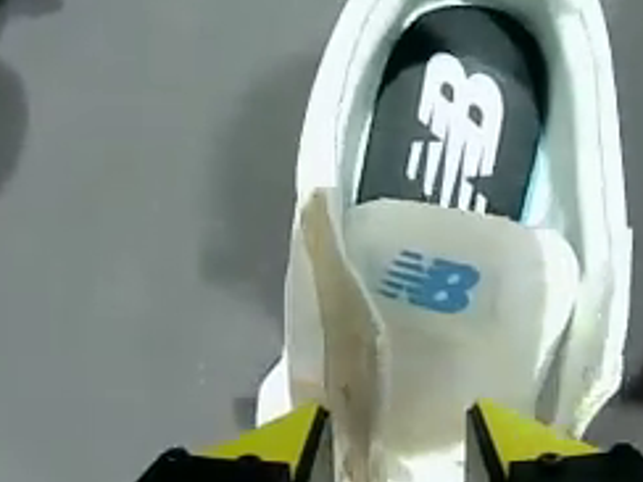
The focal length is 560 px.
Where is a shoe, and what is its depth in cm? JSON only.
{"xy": [459, 248], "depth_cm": 13.1}
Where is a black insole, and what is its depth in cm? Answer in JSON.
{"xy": [459, 98], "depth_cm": 18.4}
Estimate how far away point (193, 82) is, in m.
0.226
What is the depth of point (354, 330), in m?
0.127
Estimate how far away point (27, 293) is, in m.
0.222
